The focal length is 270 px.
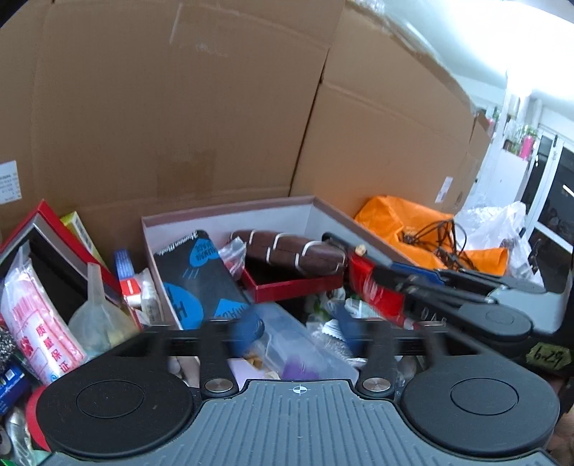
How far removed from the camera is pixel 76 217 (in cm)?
20.0

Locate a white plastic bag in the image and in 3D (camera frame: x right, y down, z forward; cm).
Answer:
(498,222), at (58.0, -6.0, 61.3)

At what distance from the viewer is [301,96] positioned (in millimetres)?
312

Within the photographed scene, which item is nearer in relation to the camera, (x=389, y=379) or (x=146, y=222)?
(x=389, y=379)

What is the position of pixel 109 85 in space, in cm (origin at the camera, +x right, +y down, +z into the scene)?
(-17.2, -14.5, 16.8)

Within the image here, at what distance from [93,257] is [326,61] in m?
0.369

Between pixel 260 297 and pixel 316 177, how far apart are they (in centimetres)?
23.0

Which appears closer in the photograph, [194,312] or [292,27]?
[194,312]

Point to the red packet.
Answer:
(373, 286)

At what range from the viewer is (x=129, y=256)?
0.263m

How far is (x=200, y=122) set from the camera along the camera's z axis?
0.830 feet

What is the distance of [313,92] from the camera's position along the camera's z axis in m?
0.318

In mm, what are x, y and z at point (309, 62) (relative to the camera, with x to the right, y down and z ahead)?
(15, -231, 287)

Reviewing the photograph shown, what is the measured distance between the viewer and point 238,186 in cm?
33.5

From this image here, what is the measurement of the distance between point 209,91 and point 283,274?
21.3cm

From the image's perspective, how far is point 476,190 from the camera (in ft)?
4.044

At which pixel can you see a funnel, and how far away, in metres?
[95,308], 0.177 metres

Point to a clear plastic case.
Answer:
[287,340]

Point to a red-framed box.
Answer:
(43,236)

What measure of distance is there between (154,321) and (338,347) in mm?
163

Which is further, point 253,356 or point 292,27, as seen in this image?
point 292,27

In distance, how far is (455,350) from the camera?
7.4cm
